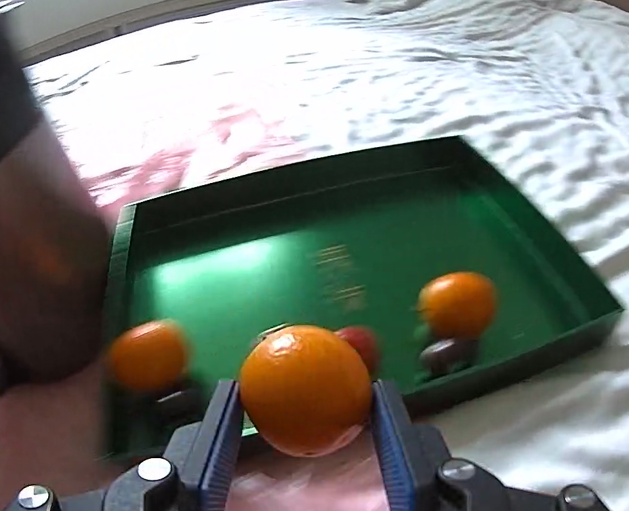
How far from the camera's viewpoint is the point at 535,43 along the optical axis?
664 millimetres

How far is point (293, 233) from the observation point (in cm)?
32.0

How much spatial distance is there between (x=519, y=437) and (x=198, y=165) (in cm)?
35.4

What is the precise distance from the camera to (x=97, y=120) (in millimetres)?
543

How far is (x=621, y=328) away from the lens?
0.215 metres

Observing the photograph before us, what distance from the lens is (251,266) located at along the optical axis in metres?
0.295

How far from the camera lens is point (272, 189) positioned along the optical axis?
34.9cm

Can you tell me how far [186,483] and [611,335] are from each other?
0.257 metres

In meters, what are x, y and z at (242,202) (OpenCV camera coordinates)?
(-0.060, -0.045, 0.348)

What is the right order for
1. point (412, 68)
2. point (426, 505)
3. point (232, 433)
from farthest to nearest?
1. point (412, 68)
2. point (232, 433)
3. point (426, 505)

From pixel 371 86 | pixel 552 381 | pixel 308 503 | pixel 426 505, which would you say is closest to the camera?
pixel 426 505

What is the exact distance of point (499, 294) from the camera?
257mm

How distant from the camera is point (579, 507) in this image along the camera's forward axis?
5.7cm

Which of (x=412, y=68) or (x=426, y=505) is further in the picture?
(x=412, y=68)

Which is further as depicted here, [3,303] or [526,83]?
[526,83]

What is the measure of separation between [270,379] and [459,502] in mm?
58

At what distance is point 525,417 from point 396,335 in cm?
9.0

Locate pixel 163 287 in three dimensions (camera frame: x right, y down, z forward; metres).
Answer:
(-0.108, 0.022, 0.286)

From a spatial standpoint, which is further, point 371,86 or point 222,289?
point 371,86

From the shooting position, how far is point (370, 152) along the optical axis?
350mm

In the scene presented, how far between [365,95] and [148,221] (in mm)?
327

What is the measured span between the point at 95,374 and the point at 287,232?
17.6 centimetres

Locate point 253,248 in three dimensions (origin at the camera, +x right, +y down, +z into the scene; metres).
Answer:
(-0.045, -0.005, 0.311)
